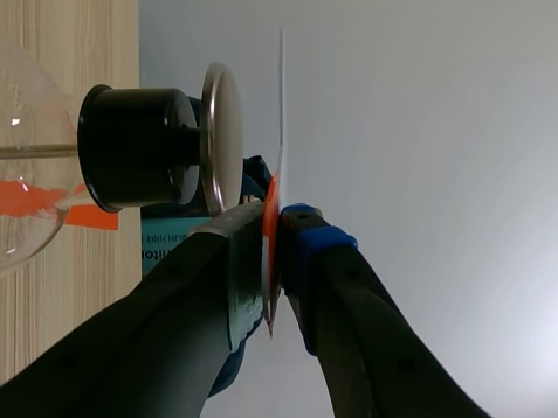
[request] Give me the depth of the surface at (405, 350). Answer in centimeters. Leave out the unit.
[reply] 6.7
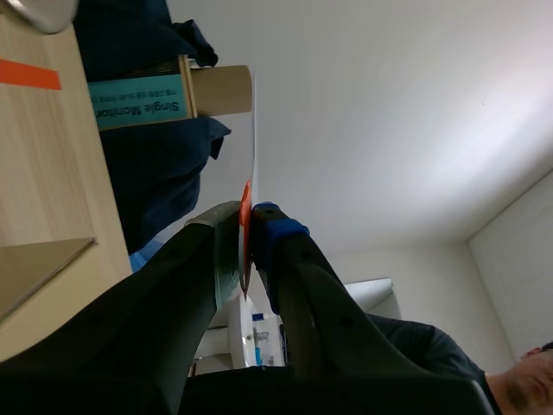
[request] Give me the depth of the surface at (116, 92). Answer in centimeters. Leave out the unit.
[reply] 49.2
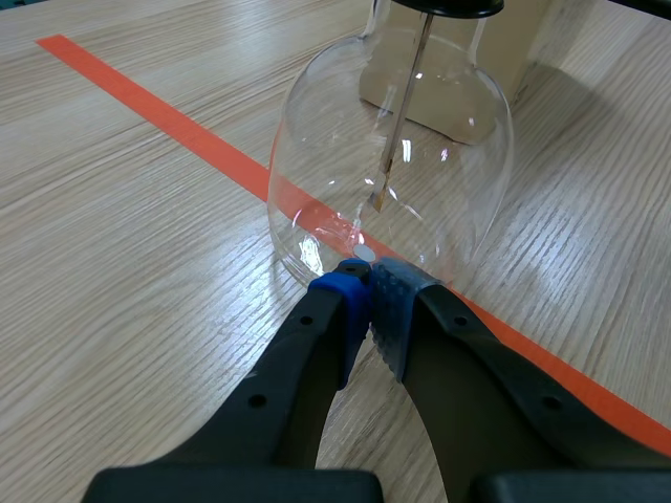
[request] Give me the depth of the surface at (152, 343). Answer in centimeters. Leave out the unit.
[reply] 16.3
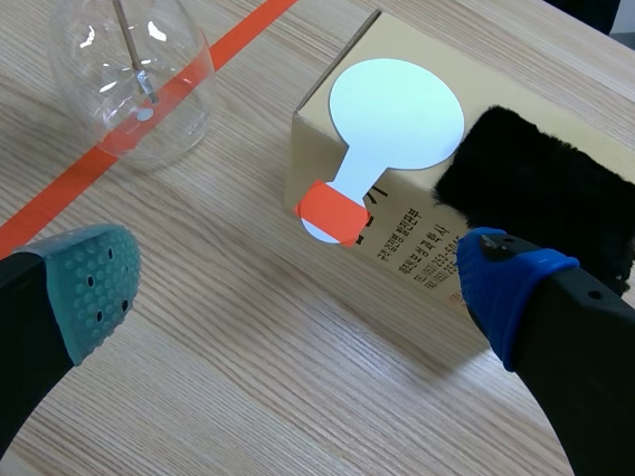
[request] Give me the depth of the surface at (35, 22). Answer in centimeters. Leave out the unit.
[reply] 35.0
